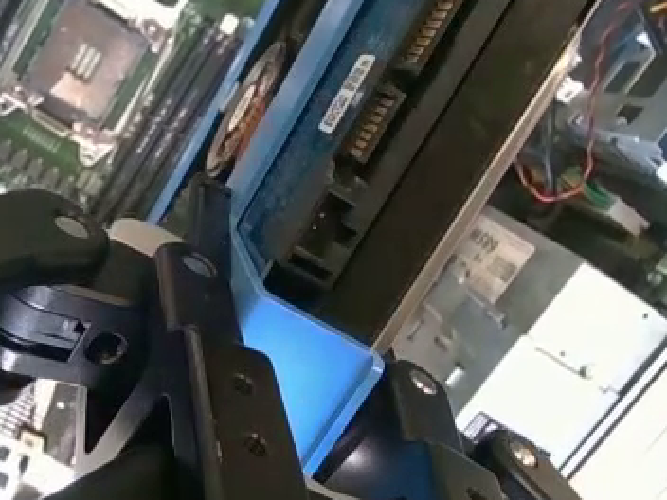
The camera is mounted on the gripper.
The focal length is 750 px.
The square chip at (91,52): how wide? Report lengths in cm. Around 5.1 centimetres across.
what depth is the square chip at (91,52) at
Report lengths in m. About 0.441 metres.
